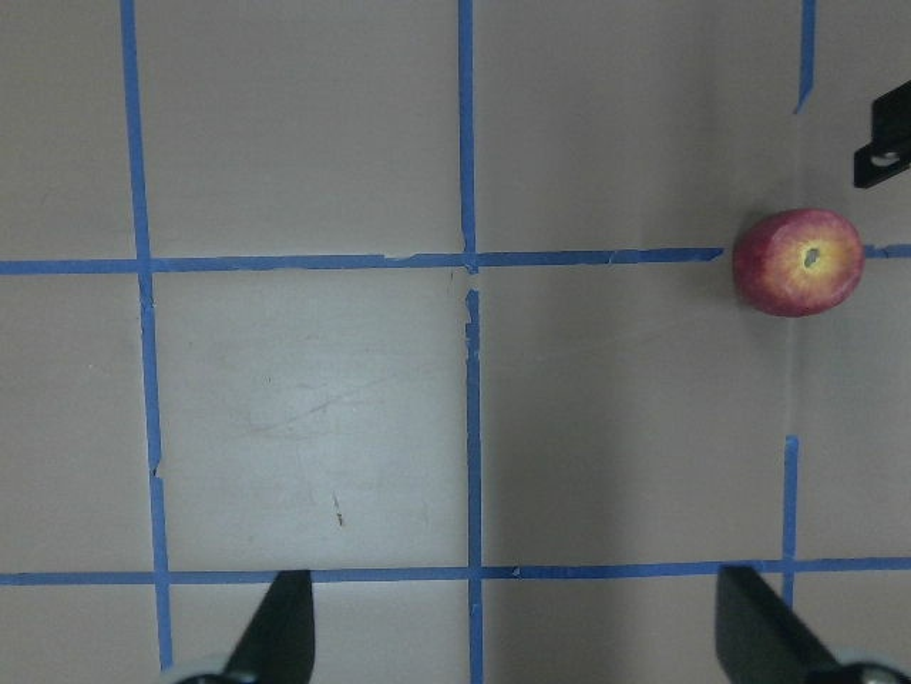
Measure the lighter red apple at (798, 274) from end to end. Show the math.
Actual span ≈ 6.8 cm
Edges: (798, 210), (798, 315)
Apparent span = 315 - 210 = 105 px
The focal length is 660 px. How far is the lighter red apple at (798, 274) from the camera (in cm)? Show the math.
Distance = focal length × actual span / apparent span = 660 × 6.8 / 105 = 42.7 cm
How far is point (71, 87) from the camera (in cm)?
47.3
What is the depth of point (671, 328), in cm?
49.1
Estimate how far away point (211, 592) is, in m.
0.511
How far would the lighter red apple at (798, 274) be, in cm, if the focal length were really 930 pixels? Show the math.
Distance = focal length × actual span / apparent span = 930 × 6.8 / 105 = 60.2 cm
